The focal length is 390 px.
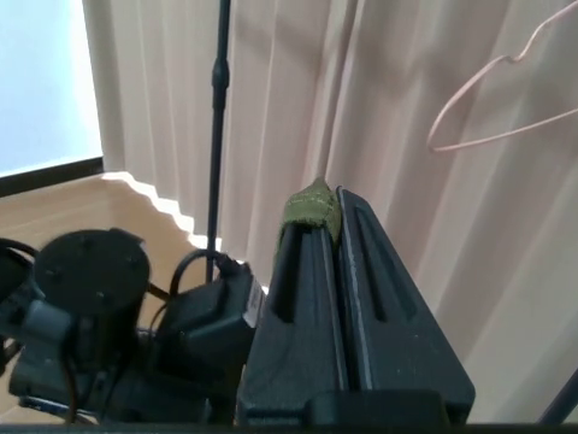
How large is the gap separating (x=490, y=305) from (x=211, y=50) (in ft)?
3.08

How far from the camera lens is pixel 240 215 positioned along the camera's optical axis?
1.29 m

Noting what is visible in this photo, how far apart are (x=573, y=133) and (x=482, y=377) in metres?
0.63

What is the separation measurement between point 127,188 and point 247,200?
75.8 cm

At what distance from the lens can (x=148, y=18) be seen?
113.4 centimetres

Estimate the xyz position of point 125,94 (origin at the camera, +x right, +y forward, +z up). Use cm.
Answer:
(-57.3, 139.3, 42.9)

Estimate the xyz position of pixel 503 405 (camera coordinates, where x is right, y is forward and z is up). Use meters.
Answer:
(0.540, 0.963, -0.474)

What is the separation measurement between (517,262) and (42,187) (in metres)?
1.88

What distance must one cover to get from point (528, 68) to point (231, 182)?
837 mm

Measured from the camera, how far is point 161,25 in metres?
1.10

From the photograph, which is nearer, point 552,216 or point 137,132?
point 552,216

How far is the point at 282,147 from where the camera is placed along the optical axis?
1025 mm

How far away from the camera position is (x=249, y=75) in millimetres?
1015

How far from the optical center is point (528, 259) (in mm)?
765

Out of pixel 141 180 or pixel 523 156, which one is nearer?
pixel 523 156

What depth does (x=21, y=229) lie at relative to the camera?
1.55 meters

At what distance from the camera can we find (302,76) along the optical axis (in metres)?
0.89

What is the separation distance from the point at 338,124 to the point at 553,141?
426mm

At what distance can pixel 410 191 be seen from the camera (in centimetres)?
86.8

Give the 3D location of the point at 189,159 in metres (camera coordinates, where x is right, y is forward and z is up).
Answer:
(-0.329, 1.314, 0.189)

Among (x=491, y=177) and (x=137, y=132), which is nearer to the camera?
(x=491, y=177)
